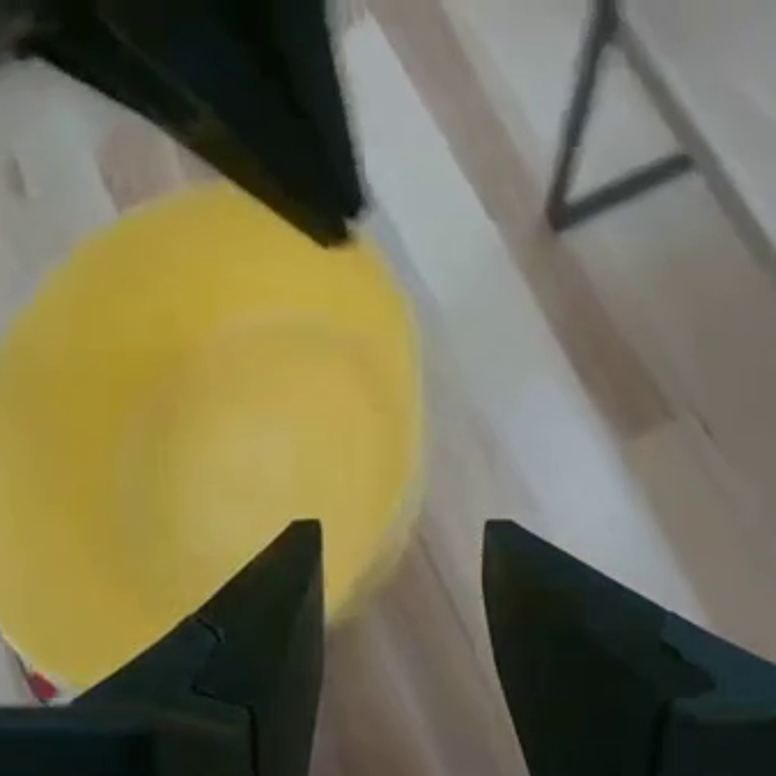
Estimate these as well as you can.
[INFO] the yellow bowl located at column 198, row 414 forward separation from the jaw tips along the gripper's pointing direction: 9.3 centimeters.
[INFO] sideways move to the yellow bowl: 4.7 centimeters left.
